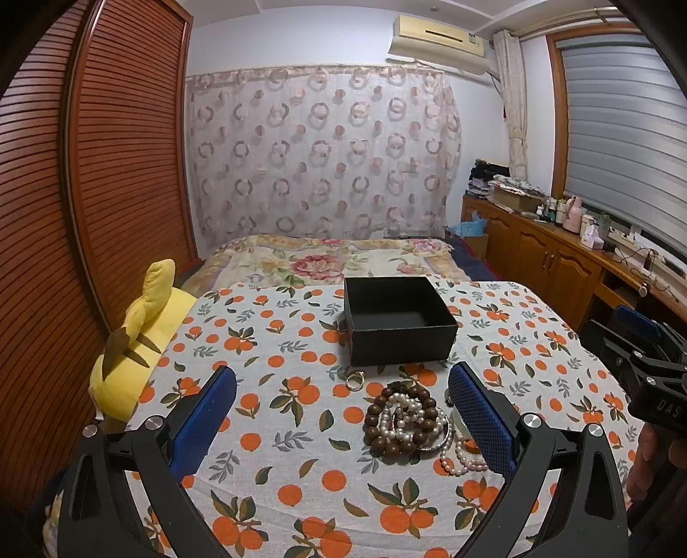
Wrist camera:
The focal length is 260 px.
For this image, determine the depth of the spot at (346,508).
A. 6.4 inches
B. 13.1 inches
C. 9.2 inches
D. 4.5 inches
A
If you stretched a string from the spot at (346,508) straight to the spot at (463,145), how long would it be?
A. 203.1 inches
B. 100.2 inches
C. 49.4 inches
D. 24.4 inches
B
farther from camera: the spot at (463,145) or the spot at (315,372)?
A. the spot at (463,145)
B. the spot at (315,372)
A
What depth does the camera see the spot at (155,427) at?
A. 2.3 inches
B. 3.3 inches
A
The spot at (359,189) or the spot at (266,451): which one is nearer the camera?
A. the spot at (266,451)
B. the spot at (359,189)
A
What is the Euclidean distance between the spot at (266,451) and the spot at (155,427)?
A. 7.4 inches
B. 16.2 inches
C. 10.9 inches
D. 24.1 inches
A
